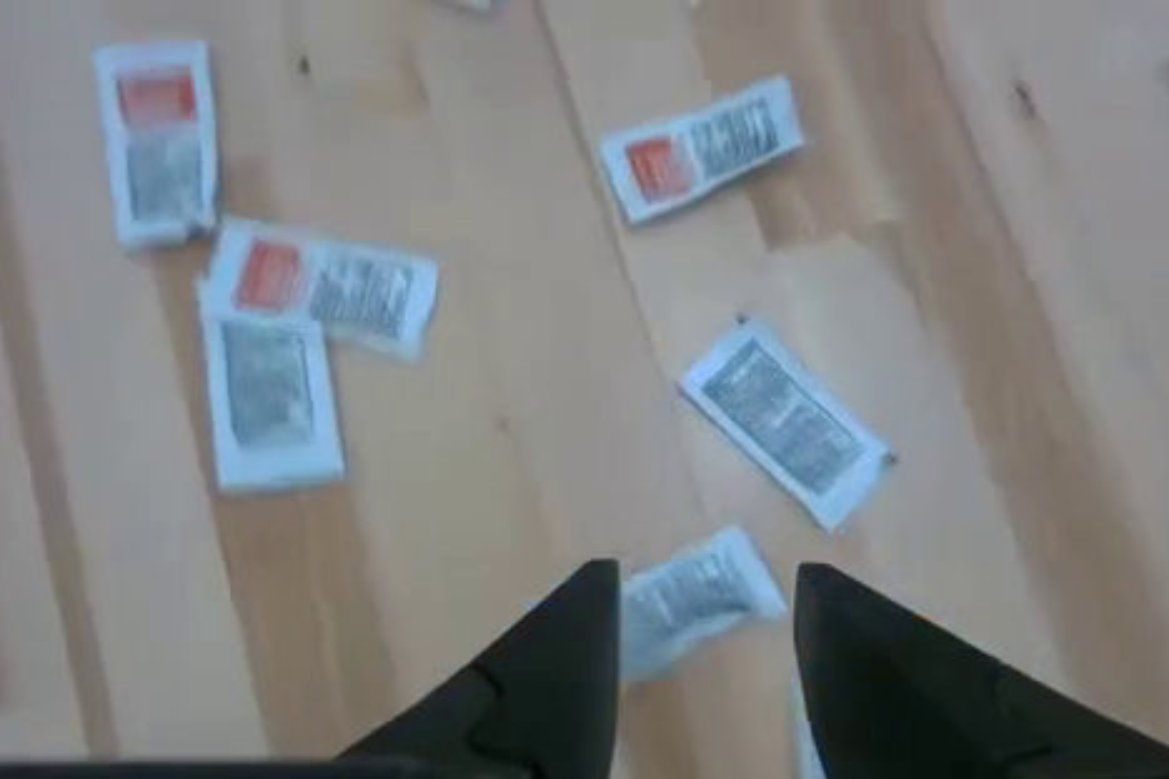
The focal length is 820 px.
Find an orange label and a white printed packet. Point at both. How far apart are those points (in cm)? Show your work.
Orange label: pixel (271, 276), depth ≈ 23.5 cm
White printed packet: pixel (684, 154), depth ≈ 25.4 cm
Gap across the image ≈ 12.8 cm
Depth gap = 25.4 - 23.5 = 1.9 cm
Straight-line distance = sqrt(gap across the image^2 + depth gap^2) = sqrt(12.8^2 + 1.9^2) = 12.9 cm
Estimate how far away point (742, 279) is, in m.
0.249
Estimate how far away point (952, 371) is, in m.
0.249
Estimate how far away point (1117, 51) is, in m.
0.274
